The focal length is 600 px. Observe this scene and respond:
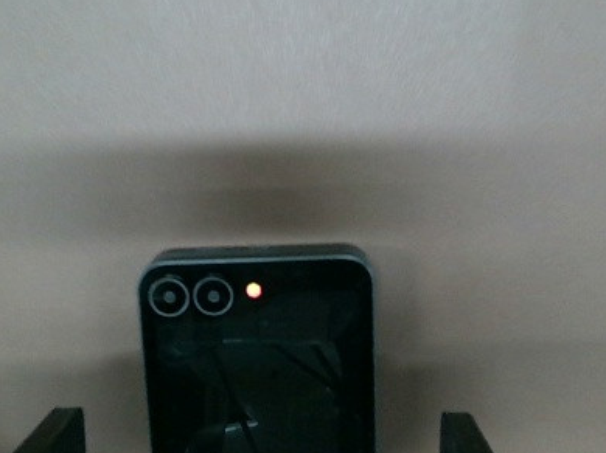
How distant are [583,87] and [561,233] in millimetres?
46

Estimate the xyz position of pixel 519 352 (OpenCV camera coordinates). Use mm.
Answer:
(72, 42, 201)

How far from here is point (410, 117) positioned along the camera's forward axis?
184 mm

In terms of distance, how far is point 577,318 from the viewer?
0.199 m

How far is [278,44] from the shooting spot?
0.585ft

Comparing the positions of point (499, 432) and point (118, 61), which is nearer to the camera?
point (118, 61)

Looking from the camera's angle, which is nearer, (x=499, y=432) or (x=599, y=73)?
(x=599, y=73)

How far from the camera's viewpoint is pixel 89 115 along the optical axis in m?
0.182

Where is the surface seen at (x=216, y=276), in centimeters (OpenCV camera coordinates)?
(-2.5, 1.5, 17.7)

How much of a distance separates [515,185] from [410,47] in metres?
0.054

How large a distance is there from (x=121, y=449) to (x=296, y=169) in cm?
11.2

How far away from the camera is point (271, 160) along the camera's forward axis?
0.186 m

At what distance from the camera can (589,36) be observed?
180 millimetres

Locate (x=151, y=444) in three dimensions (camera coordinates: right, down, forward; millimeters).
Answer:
(-46, 67, 187)

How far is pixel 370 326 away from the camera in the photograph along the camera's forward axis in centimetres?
18.0

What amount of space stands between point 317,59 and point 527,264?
0.094 metres

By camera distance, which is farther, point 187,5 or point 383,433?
point 383,433

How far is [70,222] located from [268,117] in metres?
0.071

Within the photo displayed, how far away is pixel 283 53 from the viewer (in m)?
0.179

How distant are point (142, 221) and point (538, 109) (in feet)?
0.420

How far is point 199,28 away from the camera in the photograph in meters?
0.177
